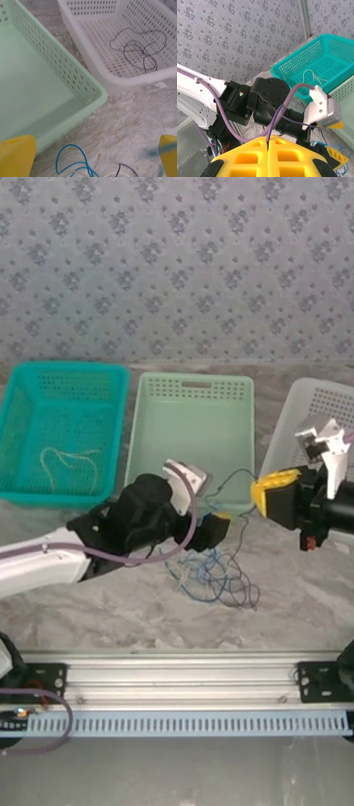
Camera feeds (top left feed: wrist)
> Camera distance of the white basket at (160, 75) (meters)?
Looks like 0.214 m.
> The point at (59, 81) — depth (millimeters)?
I'd say 302 mm.
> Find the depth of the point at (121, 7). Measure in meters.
0.463 m or so.
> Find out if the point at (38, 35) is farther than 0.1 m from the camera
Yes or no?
Yes
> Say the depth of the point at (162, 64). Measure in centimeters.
The camera is 36.9 cm from the point at (162, 64).
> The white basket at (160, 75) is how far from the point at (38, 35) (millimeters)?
Roughly 237 mm in a straight line.
